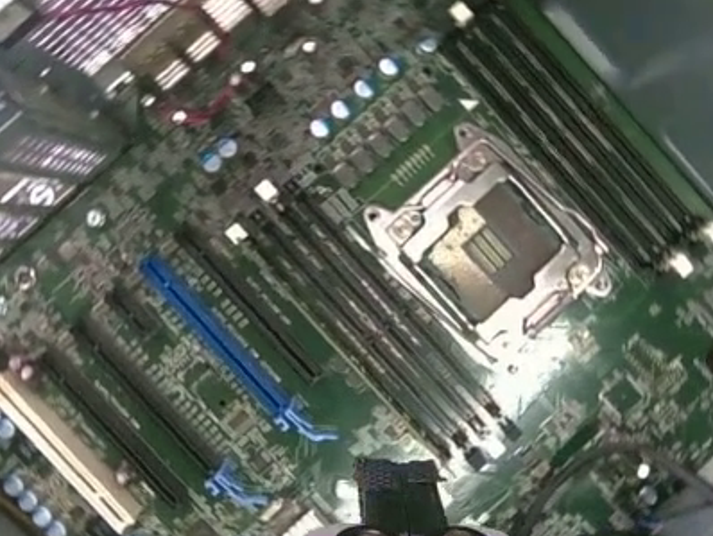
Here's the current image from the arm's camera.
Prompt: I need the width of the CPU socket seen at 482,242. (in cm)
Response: 8.3 centimeters

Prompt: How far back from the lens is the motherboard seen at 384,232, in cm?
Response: 32.1 centimeters

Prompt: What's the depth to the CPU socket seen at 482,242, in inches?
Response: 12.7 inches

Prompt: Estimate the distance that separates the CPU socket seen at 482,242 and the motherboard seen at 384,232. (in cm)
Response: 4.6 centimeters

